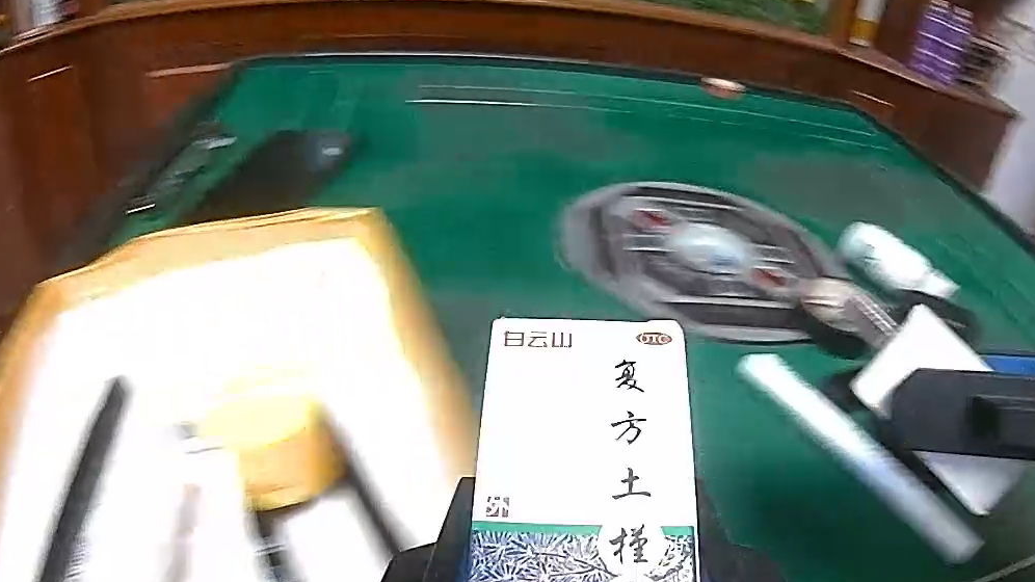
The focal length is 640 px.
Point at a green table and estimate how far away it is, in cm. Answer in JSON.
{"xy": [796, 153], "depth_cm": 60.2}
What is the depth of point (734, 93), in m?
0.713
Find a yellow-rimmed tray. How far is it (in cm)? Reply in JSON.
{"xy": [391, 278], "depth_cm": 30.3}
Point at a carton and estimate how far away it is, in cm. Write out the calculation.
Position in the image: (583, 537)
Edge pixels: (472, 544), (697, 549)
Size in the image = √((697 - 472)² + (549 - 544)²) = 225 px
Real size ≈ 3.5 cm
Distance from the camera = focal length × real size / size in the image = 640 × 3.5 / 225 = 10.0 cm
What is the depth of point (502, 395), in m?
0.111
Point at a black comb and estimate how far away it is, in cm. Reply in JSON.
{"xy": [74, 517], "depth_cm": 17.0}
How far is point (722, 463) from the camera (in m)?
0.264
